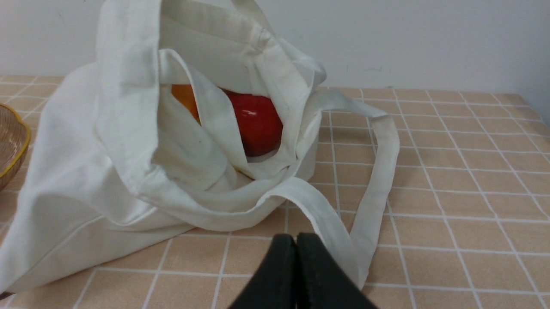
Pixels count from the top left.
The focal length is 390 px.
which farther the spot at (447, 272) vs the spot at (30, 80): The spot at (30, 80).
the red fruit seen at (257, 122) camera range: 38.8 cm.
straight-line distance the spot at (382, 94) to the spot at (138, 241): 42.6 cm.
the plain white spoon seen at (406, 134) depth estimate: Plain white spoon not found.
